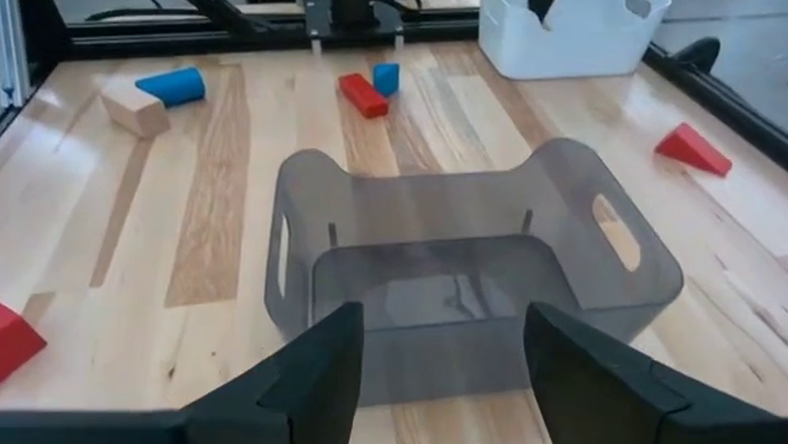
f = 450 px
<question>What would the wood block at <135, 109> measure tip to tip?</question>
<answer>Roughly 0.070 m at its longest.</answer>
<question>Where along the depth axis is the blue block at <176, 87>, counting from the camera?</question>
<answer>The camera is 0.454 m from the blue block at <176, 87>.</answer>
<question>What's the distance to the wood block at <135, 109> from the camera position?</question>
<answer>The camera is 0.409 m from the wood block at <135, 109>.</answer>
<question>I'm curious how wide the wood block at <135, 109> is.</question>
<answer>Something like 0.036 m.</answer>
